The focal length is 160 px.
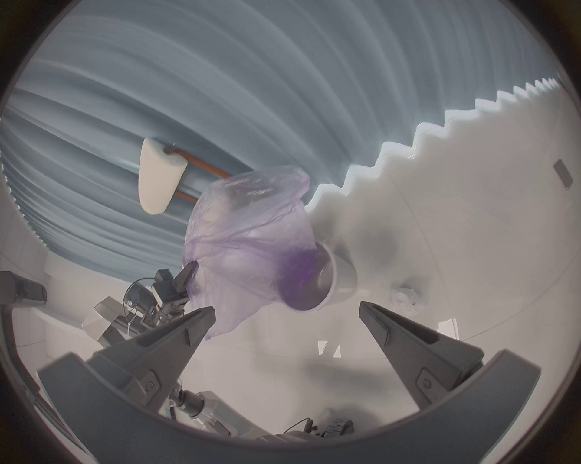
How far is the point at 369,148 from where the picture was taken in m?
0.540

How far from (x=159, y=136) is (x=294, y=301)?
74.8 cm

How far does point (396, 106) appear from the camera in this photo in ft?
1.263

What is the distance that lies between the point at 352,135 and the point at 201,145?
1.875 feet

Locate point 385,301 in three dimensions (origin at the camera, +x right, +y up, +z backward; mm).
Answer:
(326, -236, -462)

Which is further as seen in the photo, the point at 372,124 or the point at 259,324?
the point at 259,324

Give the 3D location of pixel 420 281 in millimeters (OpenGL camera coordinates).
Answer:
(420, -156, -406)

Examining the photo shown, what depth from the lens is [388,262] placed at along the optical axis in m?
0.497

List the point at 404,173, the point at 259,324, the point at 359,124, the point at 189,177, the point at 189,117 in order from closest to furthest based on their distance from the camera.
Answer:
the point at 189,117
the point at 359,124
the point at 404,173
the point at 189,177
the point at 259,324

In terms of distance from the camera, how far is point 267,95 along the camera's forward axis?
377 mm

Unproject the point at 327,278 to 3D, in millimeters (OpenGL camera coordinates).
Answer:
(157, -192, -640)

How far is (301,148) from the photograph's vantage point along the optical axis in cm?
53.6

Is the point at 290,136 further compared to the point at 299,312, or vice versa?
the point at 290,136

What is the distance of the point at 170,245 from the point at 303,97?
1291 mm

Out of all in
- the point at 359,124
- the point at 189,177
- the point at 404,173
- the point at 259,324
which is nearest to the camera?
the point at 359,124

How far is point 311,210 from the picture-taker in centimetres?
83.2

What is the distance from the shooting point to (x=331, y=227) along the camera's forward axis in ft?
2.338

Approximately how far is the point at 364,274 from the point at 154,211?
997 mm

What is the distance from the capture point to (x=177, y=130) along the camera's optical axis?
0.430 metres

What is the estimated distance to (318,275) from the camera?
2.167 feet

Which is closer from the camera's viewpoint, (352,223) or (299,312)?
(299,312)

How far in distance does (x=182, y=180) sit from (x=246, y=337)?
96.6 centimetres

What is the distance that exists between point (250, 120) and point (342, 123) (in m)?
0.324
